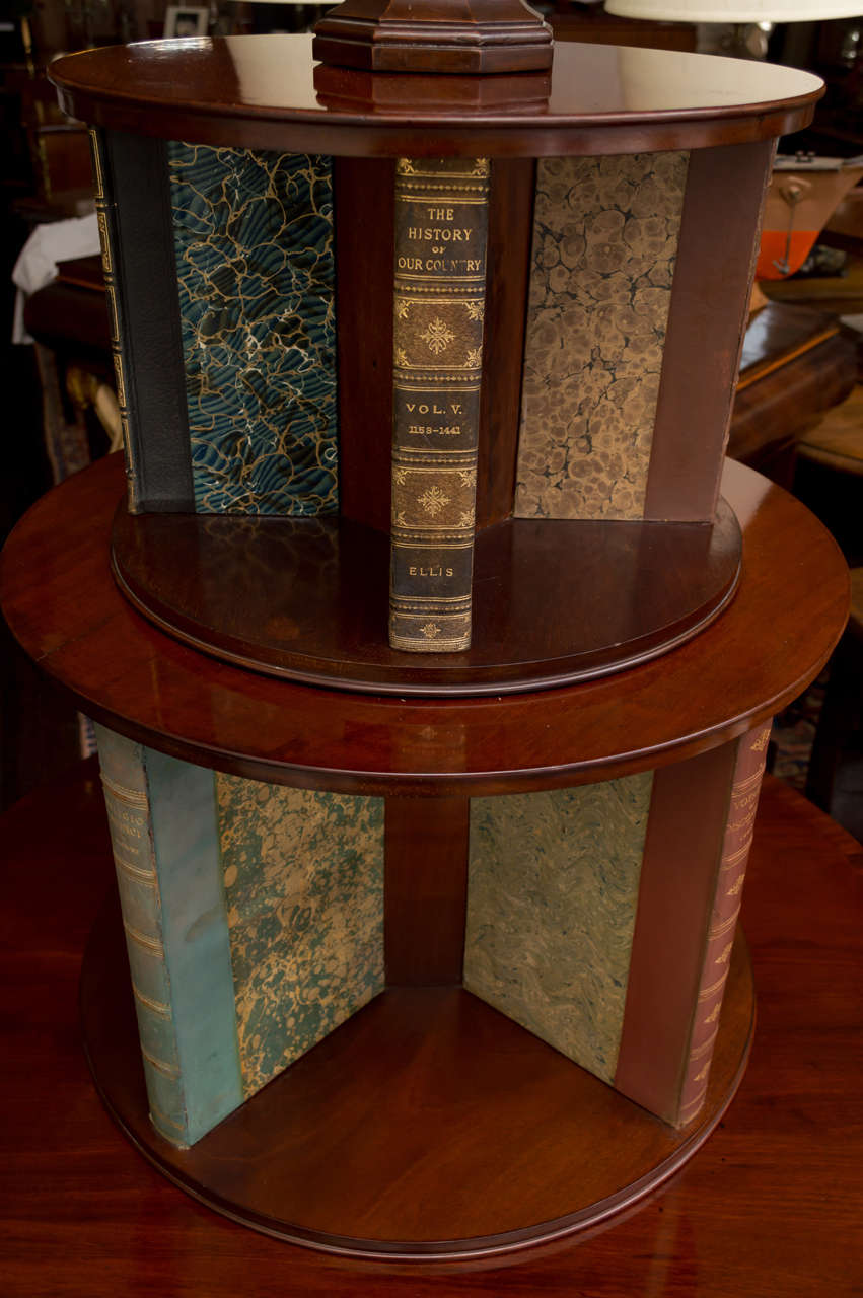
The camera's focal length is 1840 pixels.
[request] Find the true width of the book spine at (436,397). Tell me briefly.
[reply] roughly 1.9in
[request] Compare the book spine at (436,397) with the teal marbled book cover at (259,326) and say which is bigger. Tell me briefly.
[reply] The book spine, by longest dimension.
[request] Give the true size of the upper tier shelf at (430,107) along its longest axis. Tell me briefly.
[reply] Probably 15.8in.
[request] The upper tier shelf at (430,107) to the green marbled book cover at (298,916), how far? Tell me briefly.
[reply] Estimated: 24.4in.
